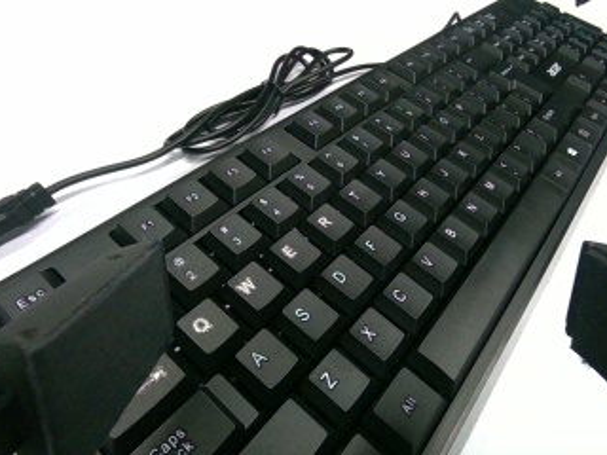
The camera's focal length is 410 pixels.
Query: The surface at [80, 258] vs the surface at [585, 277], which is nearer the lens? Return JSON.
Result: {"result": "surface at [585, 277]"}
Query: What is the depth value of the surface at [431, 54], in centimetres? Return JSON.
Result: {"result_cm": 23.9}
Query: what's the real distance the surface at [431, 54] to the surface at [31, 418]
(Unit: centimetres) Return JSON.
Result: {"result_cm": 25.0}
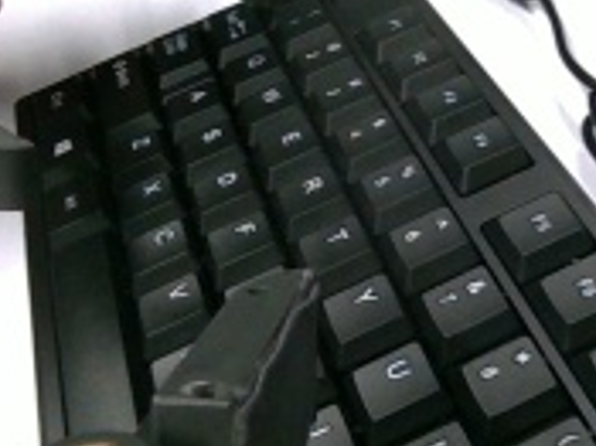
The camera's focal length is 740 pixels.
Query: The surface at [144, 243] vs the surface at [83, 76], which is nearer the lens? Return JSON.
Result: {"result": "surface at [144, 243]"}
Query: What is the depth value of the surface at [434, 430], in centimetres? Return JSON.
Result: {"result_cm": 13.1}
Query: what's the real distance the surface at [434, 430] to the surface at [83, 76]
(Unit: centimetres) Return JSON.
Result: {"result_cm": 16.7}
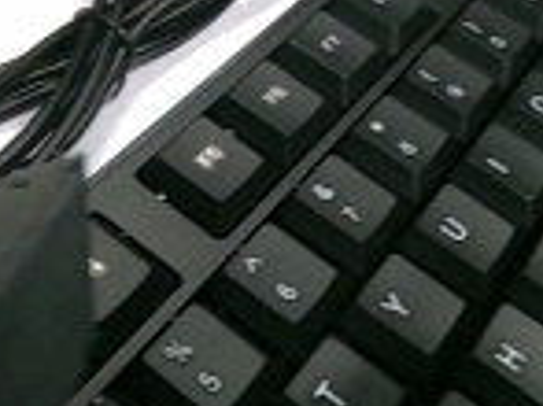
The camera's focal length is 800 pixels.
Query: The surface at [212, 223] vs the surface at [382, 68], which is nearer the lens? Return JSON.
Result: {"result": "surface at [212, 223]"}
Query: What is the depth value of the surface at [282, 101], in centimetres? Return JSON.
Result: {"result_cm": 14.6}
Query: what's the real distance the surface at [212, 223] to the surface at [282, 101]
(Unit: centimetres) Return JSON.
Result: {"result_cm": 2.8}
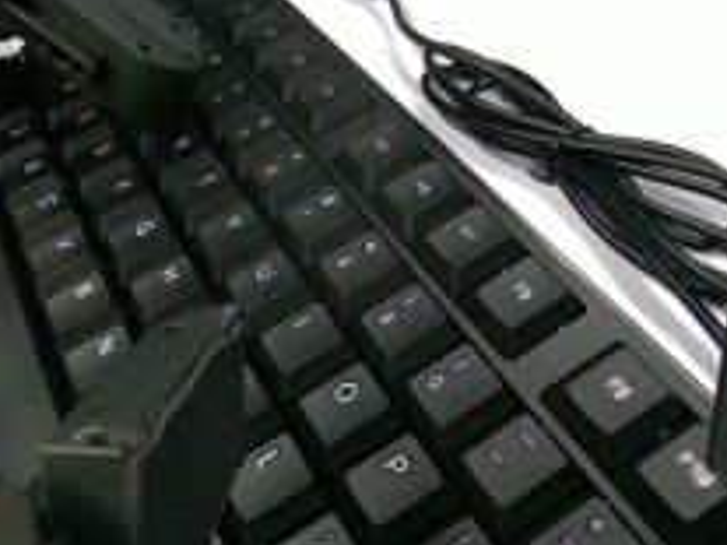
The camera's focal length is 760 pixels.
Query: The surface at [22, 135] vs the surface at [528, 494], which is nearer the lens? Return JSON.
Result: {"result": "surface at [528, 494]"}
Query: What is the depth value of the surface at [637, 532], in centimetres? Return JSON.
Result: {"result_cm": 11.7}
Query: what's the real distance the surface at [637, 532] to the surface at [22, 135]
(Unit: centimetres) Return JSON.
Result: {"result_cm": 19.7}
